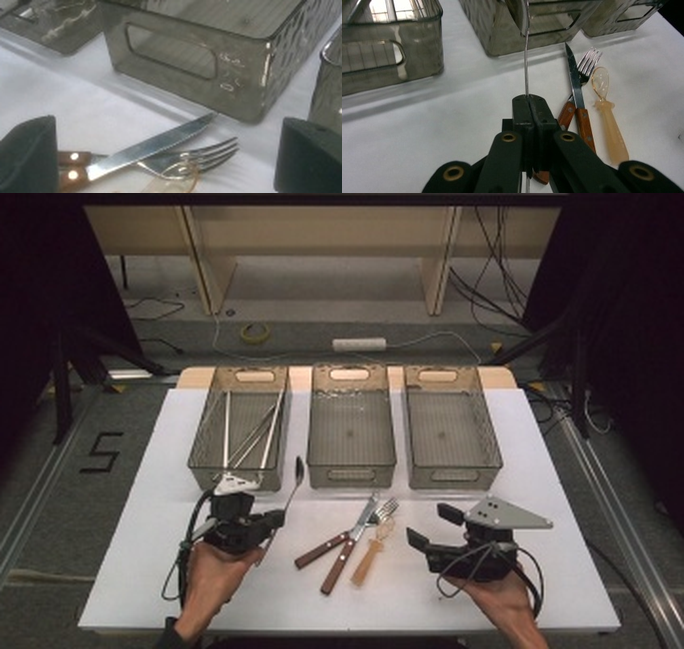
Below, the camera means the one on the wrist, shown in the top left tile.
Between the surface at [50, 110] and the fork at [197, 152], which is further from where the shot was taken?
the surface at [50, 110]

Between the surface at [333, 46] and the wood-handled knife at [149, 147], which is further from where the shot was taken?
the wood-handled knife at [149, 147]

Between the surface at [133, 51] and the surface at [133, 155], which is further from where the shot was taken?
the surface at [133, 51]

Between the surface at [122, 83] and the surface at [314, 10], which is further from where the shot was taken?
the surface at [122, 83]

